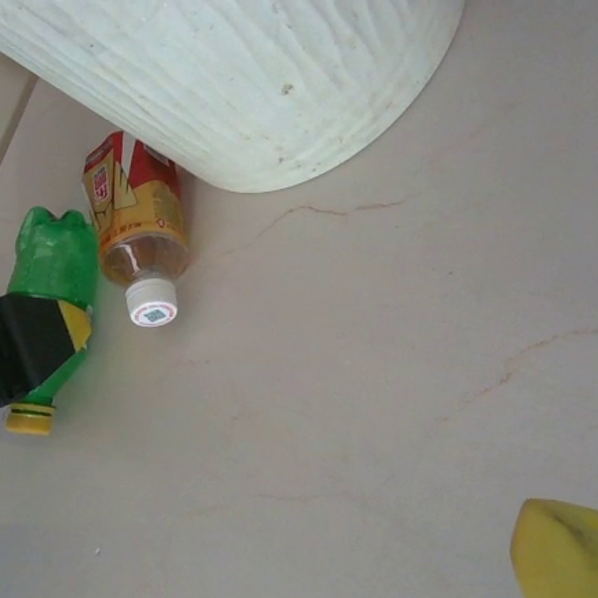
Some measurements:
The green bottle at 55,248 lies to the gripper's left.
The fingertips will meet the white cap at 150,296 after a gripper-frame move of 5.5 centimetres to the left, 5.4 centimetres down and 22.6 centimetres forward.
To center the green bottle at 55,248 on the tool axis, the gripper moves 13.2 centimetres to the left and 4.7 centimetres down.
